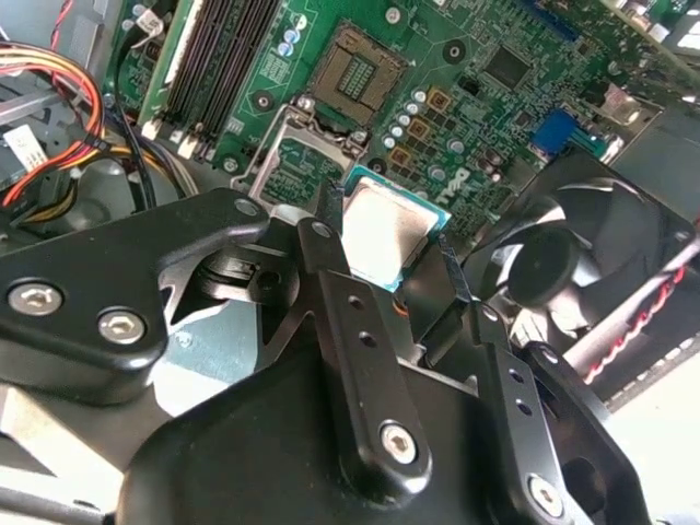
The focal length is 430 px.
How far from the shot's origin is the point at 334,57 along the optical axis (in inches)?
8.95

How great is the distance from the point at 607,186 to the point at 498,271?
65 mm

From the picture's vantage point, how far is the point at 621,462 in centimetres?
8.9

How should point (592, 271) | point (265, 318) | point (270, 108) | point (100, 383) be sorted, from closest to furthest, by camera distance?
point (100, 383) < point (265, 318) < point (592, 271) < point (270, 108)

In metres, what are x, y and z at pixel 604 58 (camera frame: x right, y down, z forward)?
(0.136, -0.108, 0.229)

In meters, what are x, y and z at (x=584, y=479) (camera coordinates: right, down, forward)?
(0.051, 0.048, 0.093)

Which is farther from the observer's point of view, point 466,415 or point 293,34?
point 293,34

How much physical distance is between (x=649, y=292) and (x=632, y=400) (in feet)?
0.120

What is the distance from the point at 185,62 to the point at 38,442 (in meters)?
0.209

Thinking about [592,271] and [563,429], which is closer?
[563,429]

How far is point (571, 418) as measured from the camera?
0.101 m

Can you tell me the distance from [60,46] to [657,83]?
0.304m

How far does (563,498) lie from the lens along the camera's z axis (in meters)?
0.069

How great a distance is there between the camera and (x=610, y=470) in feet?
0.294

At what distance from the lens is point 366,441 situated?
0.061 m

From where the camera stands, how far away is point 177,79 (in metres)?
0.224

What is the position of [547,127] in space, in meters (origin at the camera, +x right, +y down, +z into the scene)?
(0.113, -0.076, 0.245)

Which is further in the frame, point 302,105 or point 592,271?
point 302,105

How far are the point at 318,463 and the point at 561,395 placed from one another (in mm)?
71

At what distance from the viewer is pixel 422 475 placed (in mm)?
61

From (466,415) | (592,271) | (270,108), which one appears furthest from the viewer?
(270,108)

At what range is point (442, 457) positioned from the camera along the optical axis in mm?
73

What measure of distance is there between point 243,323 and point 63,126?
13.1cm
